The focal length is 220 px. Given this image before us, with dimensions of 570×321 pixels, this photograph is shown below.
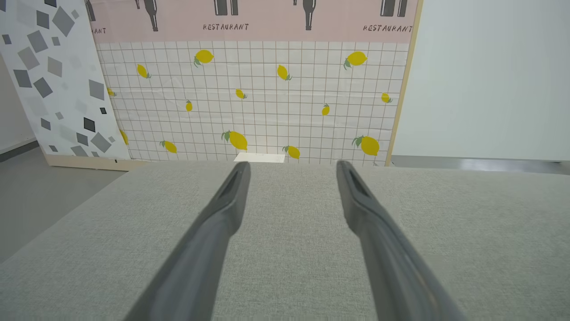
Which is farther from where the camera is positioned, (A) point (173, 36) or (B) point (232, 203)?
(A) point (173, 36)

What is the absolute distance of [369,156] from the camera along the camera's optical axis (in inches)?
38.99

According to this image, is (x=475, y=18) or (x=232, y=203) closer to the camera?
(x=232, y=203)

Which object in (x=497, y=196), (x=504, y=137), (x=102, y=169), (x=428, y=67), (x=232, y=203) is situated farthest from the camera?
(x=102, y=169)

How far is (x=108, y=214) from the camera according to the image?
0.34 m

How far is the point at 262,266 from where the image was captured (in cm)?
24.7

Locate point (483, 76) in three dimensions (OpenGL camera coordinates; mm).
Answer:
(919, 349, -953)

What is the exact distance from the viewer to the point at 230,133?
1013mm

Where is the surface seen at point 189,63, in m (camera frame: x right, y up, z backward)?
(-0.382, 0.369, -0.889)

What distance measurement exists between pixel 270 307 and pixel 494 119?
137.4cm

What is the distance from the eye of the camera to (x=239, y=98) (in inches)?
36.82

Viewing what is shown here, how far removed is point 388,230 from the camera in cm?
7.7

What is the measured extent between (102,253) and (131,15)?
3.089ft

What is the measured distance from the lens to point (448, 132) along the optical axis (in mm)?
1079

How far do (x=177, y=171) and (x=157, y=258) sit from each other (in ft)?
0.77

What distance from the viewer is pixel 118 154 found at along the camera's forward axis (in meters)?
1.14

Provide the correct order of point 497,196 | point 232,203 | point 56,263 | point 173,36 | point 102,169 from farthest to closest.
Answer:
1. point 102,169
2. point 173,36
3. point 497,196
4. point 56,263
5. point 232,203

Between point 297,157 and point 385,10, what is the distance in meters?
0.66

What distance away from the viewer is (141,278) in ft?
0.77

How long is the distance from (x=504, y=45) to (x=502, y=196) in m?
0.96

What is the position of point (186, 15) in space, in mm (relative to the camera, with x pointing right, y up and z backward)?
(-363, 521, -812)

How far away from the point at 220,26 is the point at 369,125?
2.353 ft
